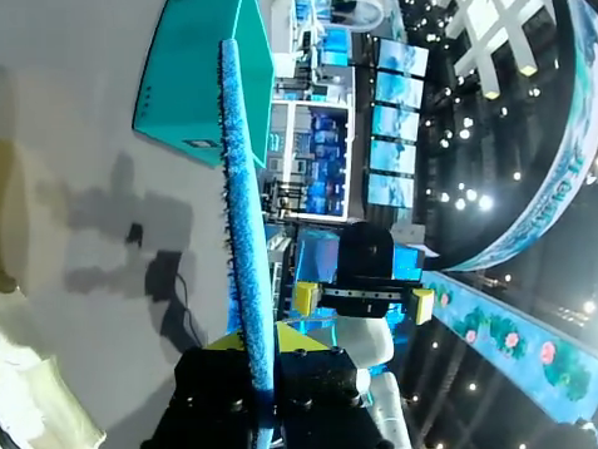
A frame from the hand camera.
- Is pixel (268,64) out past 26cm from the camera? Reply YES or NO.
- YES
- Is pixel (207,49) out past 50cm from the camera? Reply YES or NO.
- NO
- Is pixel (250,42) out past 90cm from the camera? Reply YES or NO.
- NO
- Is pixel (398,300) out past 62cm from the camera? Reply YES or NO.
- NO
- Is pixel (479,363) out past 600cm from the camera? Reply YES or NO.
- NO
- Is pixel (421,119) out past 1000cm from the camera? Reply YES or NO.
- NO
